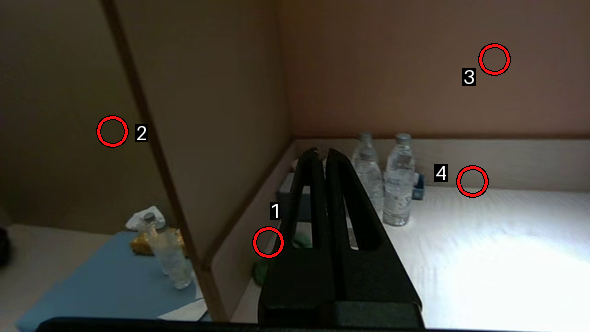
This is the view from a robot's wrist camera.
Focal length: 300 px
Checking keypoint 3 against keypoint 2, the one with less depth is keypoint 3.
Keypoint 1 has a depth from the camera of 74.8 cm.
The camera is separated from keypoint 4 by 85.7 cm.
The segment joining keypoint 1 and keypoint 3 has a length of 70.4 cm.
